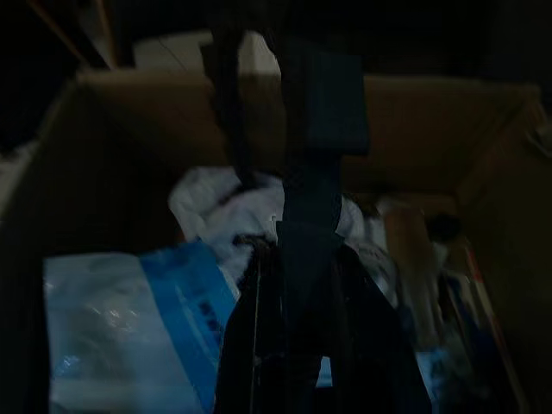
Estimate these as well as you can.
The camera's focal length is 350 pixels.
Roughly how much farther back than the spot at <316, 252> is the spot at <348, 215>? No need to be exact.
approximately 23 cm
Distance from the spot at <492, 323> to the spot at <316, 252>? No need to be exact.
approximately 33 cm
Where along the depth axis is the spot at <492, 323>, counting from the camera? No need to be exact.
approximately 33 cm
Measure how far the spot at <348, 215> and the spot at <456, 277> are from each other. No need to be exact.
approximately 12 cm
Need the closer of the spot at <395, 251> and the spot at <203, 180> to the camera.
the spot at <395, 251>
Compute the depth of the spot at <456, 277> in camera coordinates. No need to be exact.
approximately 33 cm
